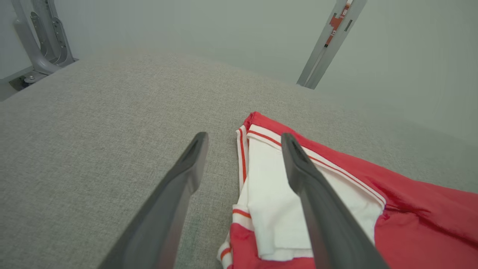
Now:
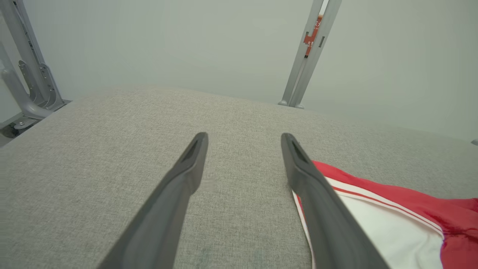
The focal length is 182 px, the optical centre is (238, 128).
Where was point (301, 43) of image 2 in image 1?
[327, 24]
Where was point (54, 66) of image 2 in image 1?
[67, 22]
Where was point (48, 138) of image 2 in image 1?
[69, 86]
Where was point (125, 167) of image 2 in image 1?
[150, 121]
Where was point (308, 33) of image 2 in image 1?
[336, 15]
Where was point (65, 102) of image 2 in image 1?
[75, 60]
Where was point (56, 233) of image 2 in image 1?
[82, 175]
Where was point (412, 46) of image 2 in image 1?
[439, 42]
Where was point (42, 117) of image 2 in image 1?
[51, 73]
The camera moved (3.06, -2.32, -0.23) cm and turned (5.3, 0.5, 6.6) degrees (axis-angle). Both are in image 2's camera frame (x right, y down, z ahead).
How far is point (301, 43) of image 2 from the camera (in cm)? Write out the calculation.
Match in image 1: (327, 24)
Lens distortion: small
With the camera's turn undone = (327, 24) rotated by (-5.3, -0.5, -6.6) degrees = (310, 37)
Shift in x = 310 - 301 = 9 px, too small to triangulate
Estimated depth ≈ 62.4 cm
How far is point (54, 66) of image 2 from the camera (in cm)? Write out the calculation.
Match in image 1: (67, 22)
Lens distortion: too large to triangulate
Estimated depth ≈ 69.8 cm
